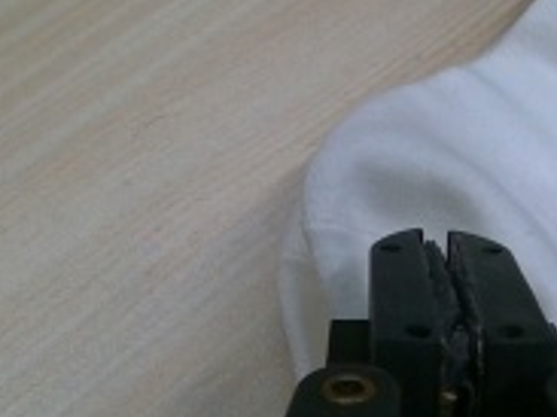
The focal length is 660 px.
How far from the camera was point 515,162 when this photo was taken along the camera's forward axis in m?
0.125

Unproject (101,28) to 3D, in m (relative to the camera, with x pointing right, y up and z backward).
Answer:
(-0.042, 0.043, -0.172)

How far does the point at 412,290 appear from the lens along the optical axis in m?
0.081

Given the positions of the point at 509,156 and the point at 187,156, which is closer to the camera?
the point at 509,156

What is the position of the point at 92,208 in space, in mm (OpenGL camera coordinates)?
(-38, 0, -147)

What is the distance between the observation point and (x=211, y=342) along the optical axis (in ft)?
0.434

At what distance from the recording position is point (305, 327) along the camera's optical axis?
0.413 feet

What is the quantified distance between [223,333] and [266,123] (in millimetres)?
52

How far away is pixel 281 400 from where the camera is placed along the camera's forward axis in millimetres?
126

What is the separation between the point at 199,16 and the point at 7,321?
0.284 ft

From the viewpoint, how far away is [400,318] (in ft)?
0.246

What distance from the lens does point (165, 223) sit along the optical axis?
0.477ft

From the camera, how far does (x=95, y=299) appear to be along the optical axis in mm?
137

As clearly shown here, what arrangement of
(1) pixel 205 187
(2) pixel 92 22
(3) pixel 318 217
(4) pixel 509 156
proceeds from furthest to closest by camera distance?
(2) pixel 92 22, (1) pixel 205 187, (4) pixel 509 156, (3) pixel 318 217

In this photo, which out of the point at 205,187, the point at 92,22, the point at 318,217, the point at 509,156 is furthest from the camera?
the point at 92,22

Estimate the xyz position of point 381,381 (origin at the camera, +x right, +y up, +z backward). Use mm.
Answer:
(11, -18, -67)

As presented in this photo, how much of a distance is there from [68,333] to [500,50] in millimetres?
111

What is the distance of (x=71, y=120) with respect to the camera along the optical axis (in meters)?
0.158

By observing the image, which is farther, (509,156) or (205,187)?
(205,187)

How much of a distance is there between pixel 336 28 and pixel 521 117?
0.060 metres

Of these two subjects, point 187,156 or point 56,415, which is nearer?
point 56,415

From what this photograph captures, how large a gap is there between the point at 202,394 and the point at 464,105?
7.7cm

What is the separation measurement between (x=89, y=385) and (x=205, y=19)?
3.71 inches
